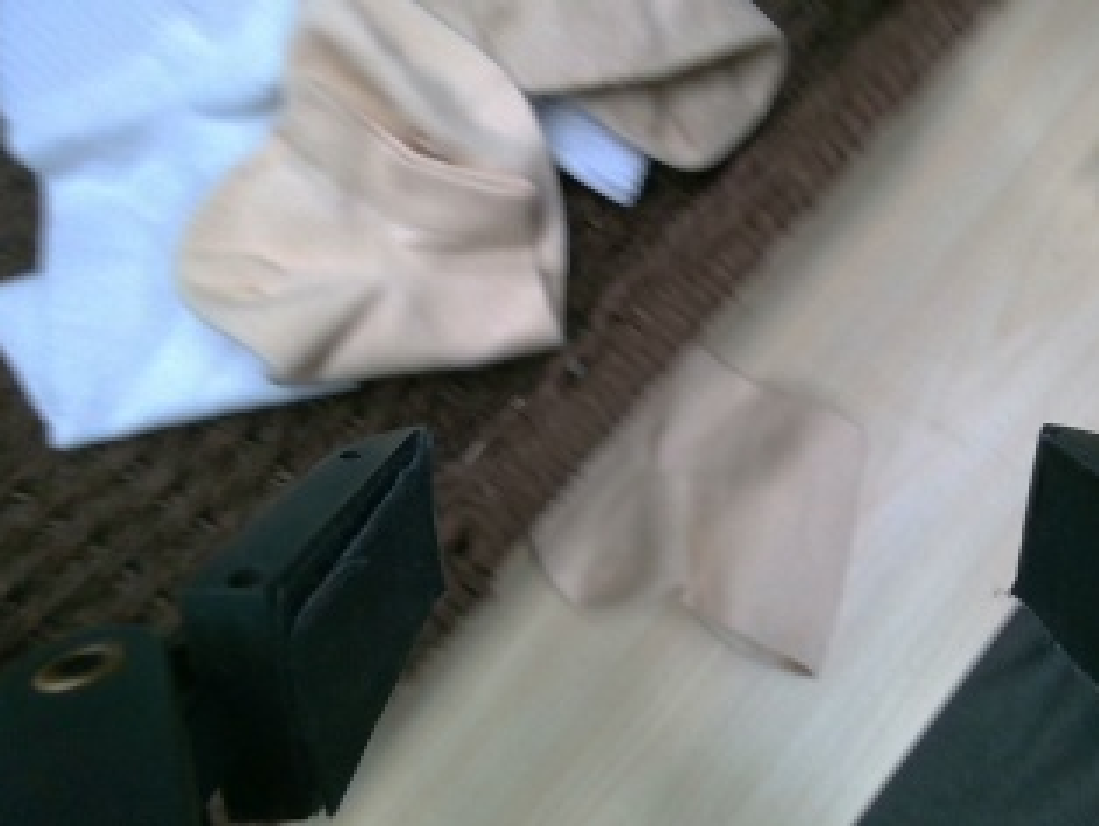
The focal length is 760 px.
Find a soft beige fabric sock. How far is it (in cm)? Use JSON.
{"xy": [372, 260], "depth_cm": 20.9}
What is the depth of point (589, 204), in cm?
24.2
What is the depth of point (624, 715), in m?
0.256
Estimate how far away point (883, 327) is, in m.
0.270
